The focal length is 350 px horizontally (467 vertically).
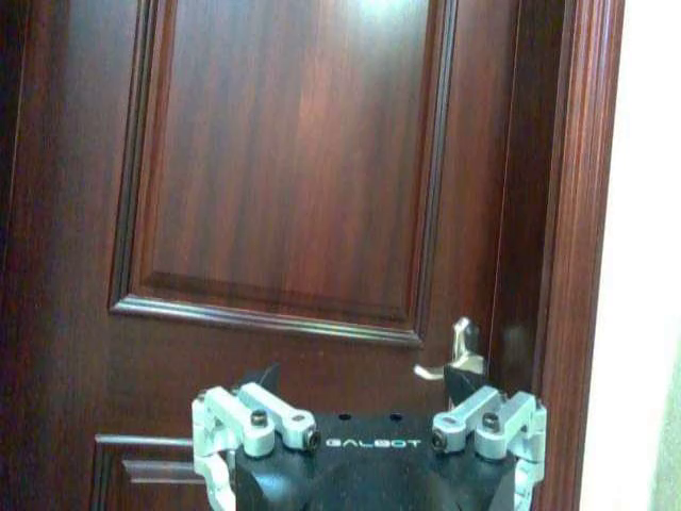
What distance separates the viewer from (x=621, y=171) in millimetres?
506

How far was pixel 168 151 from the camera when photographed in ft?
1.519

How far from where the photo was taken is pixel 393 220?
0.533 m

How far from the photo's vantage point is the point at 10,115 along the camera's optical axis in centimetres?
40.8

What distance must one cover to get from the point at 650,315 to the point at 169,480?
72.9cm

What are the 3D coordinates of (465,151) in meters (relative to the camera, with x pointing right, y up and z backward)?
(0.198, 0.132, -0.559)

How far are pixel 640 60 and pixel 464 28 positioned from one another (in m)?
0.257

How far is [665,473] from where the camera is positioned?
530mm

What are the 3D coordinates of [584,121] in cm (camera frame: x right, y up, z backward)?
(33.4, 14.3, -47.2)

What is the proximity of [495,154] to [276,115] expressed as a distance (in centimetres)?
35.9

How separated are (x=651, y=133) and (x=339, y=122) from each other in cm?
47.2

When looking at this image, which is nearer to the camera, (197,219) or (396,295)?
(197,219)

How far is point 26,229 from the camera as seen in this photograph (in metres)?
0.426

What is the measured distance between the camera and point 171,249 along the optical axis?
1.527 ft

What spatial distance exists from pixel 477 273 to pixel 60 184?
601 millimetres

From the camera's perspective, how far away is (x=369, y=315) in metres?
0.527

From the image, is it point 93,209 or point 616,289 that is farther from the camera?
point 616,289

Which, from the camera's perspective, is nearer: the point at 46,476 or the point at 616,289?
the point at 46,476

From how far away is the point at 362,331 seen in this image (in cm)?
52.3

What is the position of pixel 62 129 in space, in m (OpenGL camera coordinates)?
(-0.359, 0.124, -0.435)

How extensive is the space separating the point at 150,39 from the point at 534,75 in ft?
1.829
